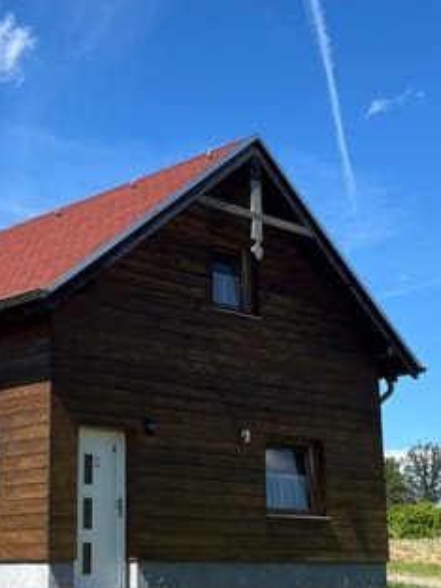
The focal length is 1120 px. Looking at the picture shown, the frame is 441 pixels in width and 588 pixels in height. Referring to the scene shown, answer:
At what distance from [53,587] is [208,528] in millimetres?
3129

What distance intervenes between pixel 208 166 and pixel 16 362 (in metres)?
4.77

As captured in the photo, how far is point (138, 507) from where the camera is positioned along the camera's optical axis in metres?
16.1

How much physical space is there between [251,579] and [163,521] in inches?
85.9

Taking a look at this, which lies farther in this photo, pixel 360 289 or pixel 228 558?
pixel 360 289

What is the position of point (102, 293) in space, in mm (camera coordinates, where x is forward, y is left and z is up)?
(16218, 1715, 13)

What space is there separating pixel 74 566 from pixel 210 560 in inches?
103

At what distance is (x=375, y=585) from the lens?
20.1m

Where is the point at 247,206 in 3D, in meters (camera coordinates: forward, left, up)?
(19.22, -0.46, 1.50)

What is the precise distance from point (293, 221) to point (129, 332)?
479 centimetres

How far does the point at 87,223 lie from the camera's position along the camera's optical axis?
18.7 m

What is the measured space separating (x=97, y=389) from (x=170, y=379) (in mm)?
1570

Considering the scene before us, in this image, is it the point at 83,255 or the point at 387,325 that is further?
the point at 387,325

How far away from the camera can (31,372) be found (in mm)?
15490

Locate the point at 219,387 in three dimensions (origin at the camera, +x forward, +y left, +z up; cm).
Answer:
(1783, 2, -148)

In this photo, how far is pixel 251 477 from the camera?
1798cm

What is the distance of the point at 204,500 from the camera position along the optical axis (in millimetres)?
17137

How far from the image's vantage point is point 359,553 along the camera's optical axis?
19.9 m

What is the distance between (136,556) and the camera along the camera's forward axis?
626 inches

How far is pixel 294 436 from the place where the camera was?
62.4ft
